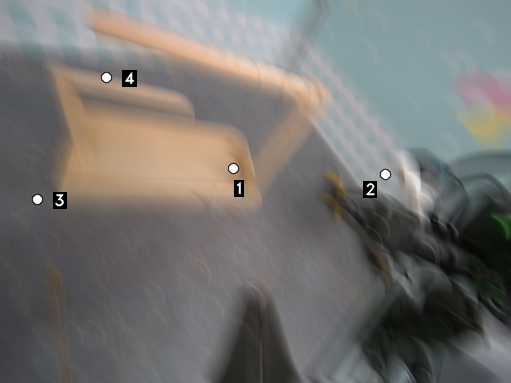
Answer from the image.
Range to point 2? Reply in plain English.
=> I'd estimate 67.7 cm.
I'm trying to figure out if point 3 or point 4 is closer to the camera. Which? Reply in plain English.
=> That's point 3.
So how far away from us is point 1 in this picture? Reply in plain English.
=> 47.2 cm.
